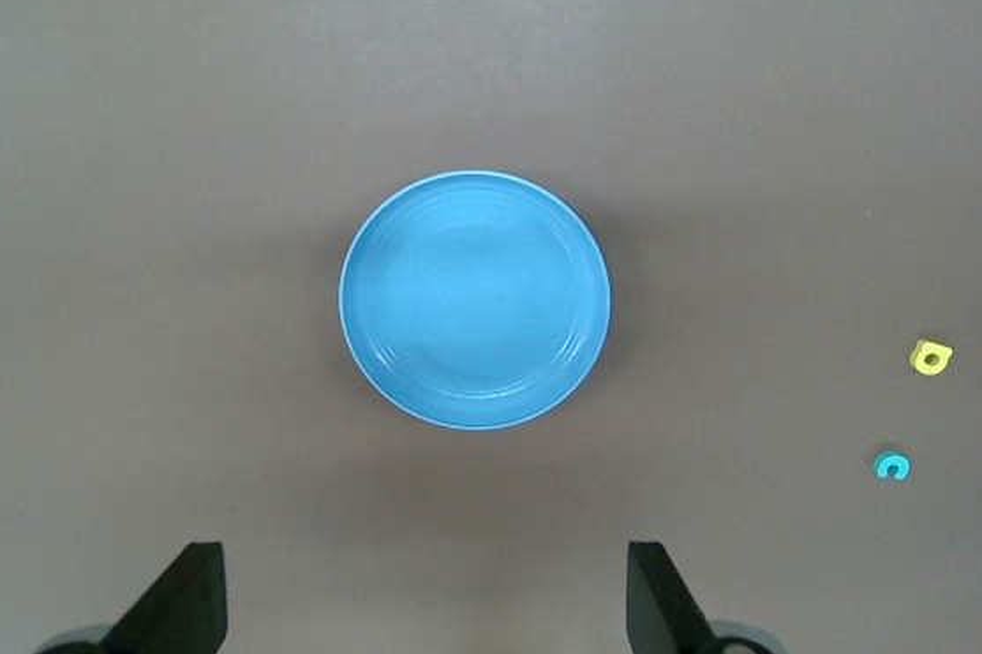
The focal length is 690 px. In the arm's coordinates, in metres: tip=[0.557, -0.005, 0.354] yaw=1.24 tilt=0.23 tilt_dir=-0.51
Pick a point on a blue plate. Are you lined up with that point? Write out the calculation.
Blue plate: pixel (475, 286)
Spot straight below the gripper: (476, 232)
Gap right in the picture ≈ -0.002 m
Gap up in the picture ≈ -0.042 m
Picture right, in the arm's axes = (cos(yaw), sin(yaw)) = (cos(1.24), sin(1.24)) = (0.325, 0.946)
Picture up, in the arm's axes = (-sin(yaw), cos(yaw)) = (-0.946, 0.325)
Move = gap right × picture right + gap up × picture up = -0.002 × (0.325, 0.946) + (-0.042) × (-0.946, 0.325) = (0.039, -0.016) m
Target = tip + move = (0.557, -0.005) + (0.039, -0.016) = (0.596, -0.021) m
Length of the move = √(0.039² + (-0.016)²) = 0.042 m
Lined up (within 0.02 m)? 0.042 ≥ 0.02, so no
